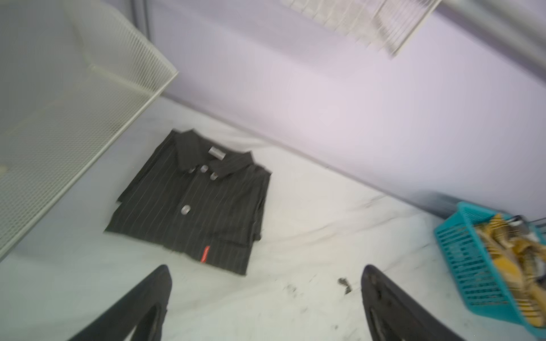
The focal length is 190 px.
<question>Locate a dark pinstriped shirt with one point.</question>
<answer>(195, 203)</answer>
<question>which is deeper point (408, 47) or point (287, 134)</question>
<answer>Point (287, 134).</answer>
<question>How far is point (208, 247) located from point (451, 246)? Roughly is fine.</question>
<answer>62 cm.</answer>
